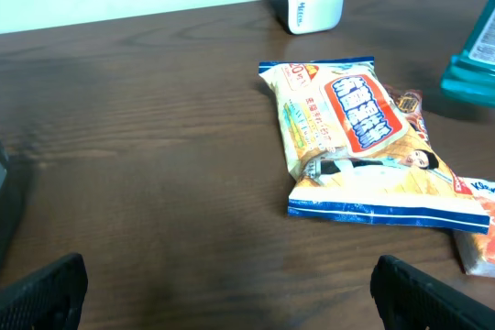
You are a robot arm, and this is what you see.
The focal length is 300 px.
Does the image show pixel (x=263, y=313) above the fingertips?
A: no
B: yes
A

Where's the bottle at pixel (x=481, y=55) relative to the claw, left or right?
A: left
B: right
B

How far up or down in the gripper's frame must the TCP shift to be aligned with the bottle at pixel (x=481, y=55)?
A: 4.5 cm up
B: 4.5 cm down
A

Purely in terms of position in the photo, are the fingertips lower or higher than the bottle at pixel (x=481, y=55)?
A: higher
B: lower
B

